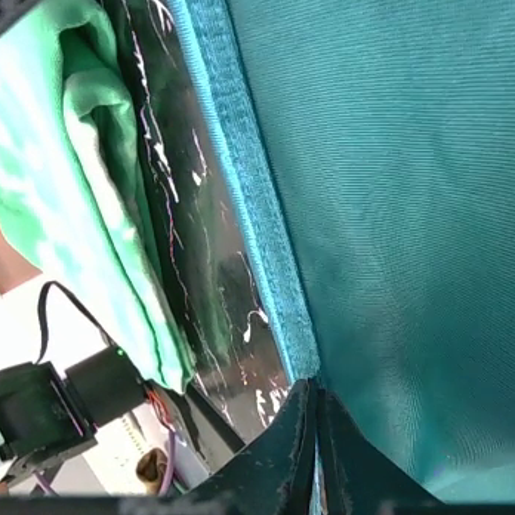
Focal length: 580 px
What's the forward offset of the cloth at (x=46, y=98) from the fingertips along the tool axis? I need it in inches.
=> Along the tool axis, the cloth at (x=46, y=98) sits beyond the tool tip by 5.0 in.
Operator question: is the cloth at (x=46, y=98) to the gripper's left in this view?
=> Yes
